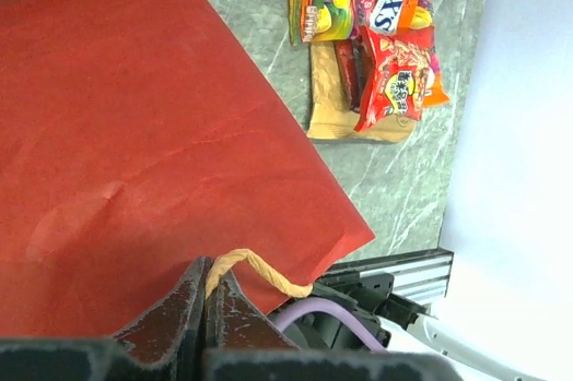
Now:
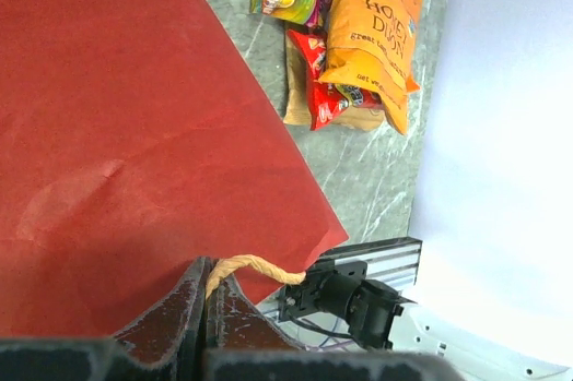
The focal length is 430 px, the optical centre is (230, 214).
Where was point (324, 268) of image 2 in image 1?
[347, 280]
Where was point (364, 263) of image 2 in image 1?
[391, 276]
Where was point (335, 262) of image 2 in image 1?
[360, 274]
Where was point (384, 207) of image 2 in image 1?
[413, 219]
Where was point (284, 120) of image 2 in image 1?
[308, 134]
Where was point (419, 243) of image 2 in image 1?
[450, 255]
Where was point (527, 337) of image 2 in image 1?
[565, 358]
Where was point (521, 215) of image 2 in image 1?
[560, 230]
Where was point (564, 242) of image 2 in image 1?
out of view
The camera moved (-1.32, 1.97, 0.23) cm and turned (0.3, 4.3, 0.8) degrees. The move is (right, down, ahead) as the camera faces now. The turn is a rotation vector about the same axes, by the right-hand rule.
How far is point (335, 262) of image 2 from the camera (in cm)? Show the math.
In image 1: (360, 274)
Lens distortion: small
With the camera's turn undone = (360, 274) rotated by (-0.3, -4.3, -0.8) degrees = (326, 274)
Parallax in y = 274 - 262 = 12 px
Pixels from centre = 274 - 214 = 60 px
Depth = (focal length * move down - pixels from centre * move ahead) / parallax = (430 * 1.97 - 60 * 0.23) / 12 = (847.1 - 13.8) / 12 = 833.3 / 12 = 69.4 cm
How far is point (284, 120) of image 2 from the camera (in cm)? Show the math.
In image 1: (308, 134)
Lens distortion: small
With the camera's turn undone = (308, 134) rotated by (-0.3, -4.3, -0.8) degrees = (274, 136)
Parallax in y = 136 - 120 = 16 px
Pixels from centre = 136 - 214 = -78 px
Depth = (focal length * move down - pixels from centre * move ahead) / parallax = (430 * 1.97 - (-78) * 0.23) / 16 = (847.1 - (-17.94)) / 16 = 865.04 / 16 = 54.1 cm
